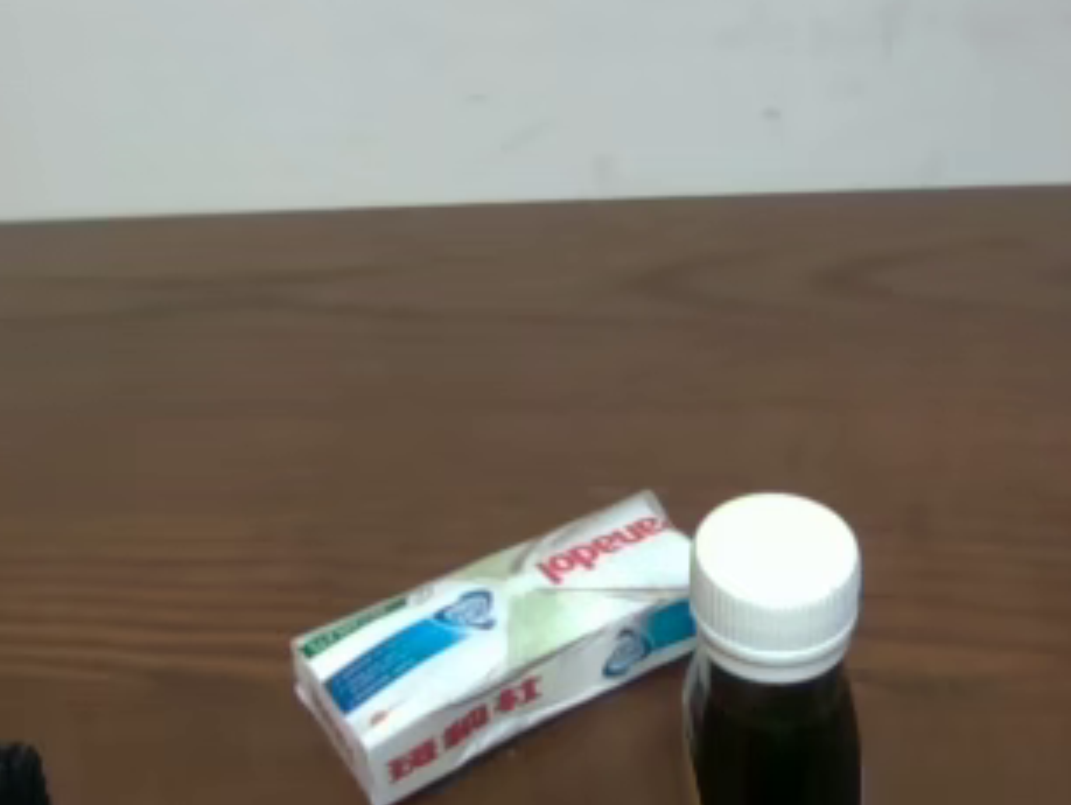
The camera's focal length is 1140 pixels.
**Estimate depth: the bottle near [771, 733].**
about 200 millimetres

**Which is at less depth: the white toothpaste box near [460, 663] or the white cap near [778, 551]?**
the white cap

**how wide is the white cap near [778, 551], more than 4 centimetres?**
no

